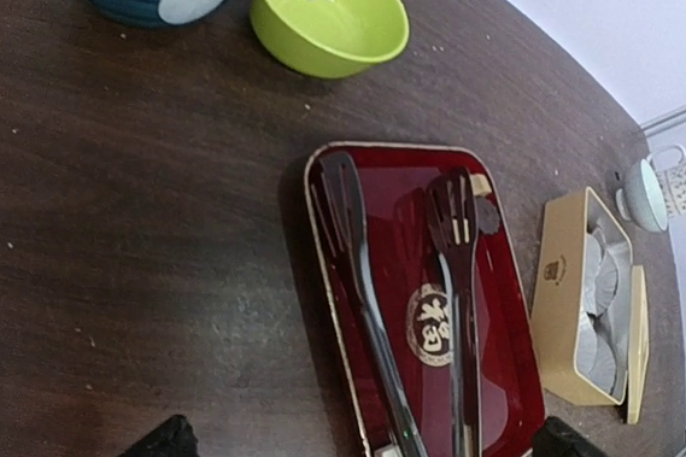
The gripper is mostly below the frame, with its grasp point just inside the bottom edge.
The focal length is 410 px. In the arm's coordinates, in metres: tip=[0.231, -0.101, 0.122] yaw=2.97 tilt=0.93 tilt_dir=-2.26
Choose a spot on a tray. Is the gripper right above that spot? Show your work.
Tray: pixel (394, 171)
Going straight down, the gripper lands at: (238, 405)
Error right in the image ≈ 0.093 m
Error up in the image ≈ 0.152 m
Image right, in the arm's axes = (cos(yaw), sin(yaw)) = (cos(2.97), sin(2.97)) = (-0.985, 0.171)
Image up, in the arm's axes = (-sin(yaw), cos(yaw)) = (-0.171, -0.985)
Move = error right · image right + error up · image up = 0.093 · (-0.985, 0.171) + 0.152 · (-0.171, -0.985) = (-0.118, -0.134) m
Goal = tip + move = (0.231, -0.101) + (-0.118, -0.134) = (0.113, -0.235) m
Distance to move = √((-0.118)² + (-0.134)²) = 0.179 m
Lined up (within 0.02 m)? 0.179 ≥ 0.02, so no
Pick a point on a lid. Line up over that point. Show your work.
Lid: pixel (638, 324)
Going straight down, the gripper lands at: (238, 405)
Error right in the image ≈ 0.370 m
Error up in the image ≈ 0.048 m
Image right, in the arm's axes = (cos(yaw), sin(yaw)) = (cos(2.97), sin(2.97)) = (-0.985, 0.171)
Image up, in the arm's axes = (-sin(yaw), cos(yaw)) = (-0.171, -0.985)
Move = error right · image right + error up · image up = 0.370 · (-0.985, 0.171) + 0.048 · (-0.171, -0.985) = (-0.373, 0.016) m
Goal = tip + move = (0.231, -0.101) + (-0.373, 0.016) = (-0.142, -0.085) m
Distance to move = √((-0.373)² + 0.016²) = 0.373 m
Lined up already (within 0.02 m)? 0.373 ≥ 0.02, so no
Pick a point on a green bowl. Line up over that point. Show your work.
Green bowl: pixel (328, 15)
Going straight down, the gripper lands at: (238, 405)
Error right in the image ≈ 0.029 m
Error up in the image ≈ 0.264 m
Image right, in the arm's axes = (cos(yaw), sin(yaw)) = (cos(2.97), sin(2.97)) = (-0.985, 0.171)
Image up, in the arm's axes = (-sin(yaw), cos(yaw)) = (-0.171, -0.985)
Move = error right · image right + error up · image up = 0.029 · (-0.985, 0.171) + 0.264 · (-0.171, -0.985) = (-0.074, -0.255) m
Goal = tip + move = (0.231, -0.101) + (-0.074, -0.255) = (0.157, -0.356) m
Distance to move = √((-0.074)² + (-0.255)²) = 0.266 m
Lined up already (within 0.02 m)? 0.266 ≥ 0.02, so no
